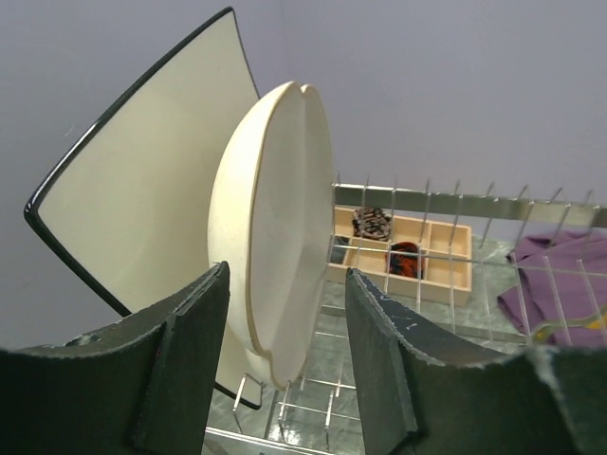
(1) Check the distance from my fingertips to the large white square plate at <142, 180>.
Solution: about 0.100 m
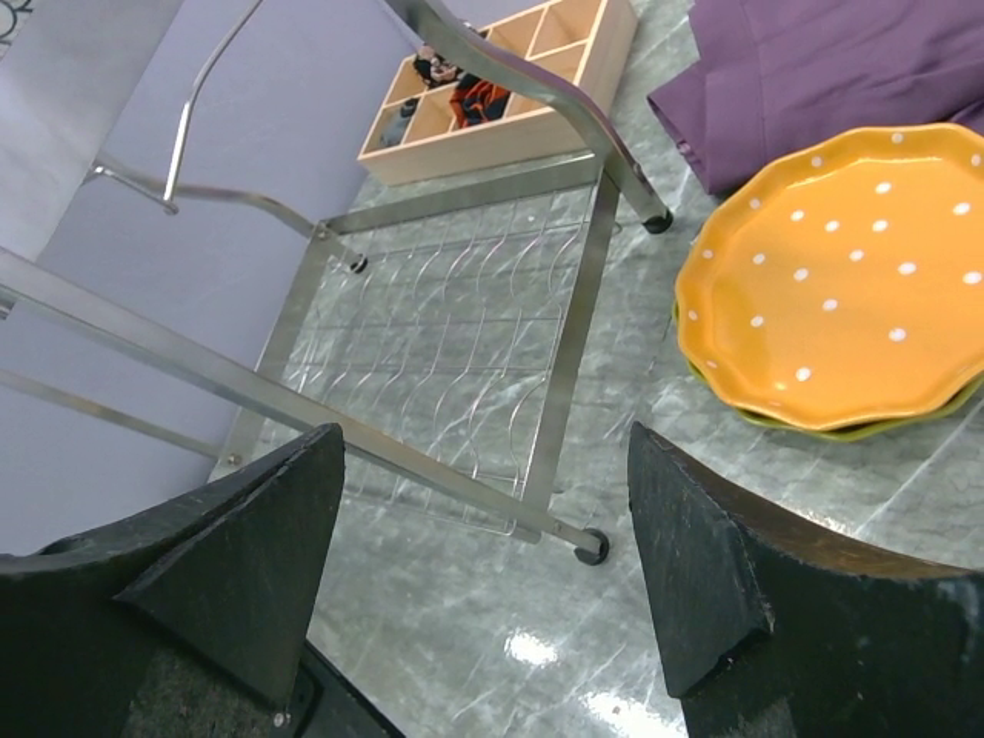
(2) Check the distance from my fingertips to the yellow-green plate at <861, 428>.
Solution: about 0.259 m
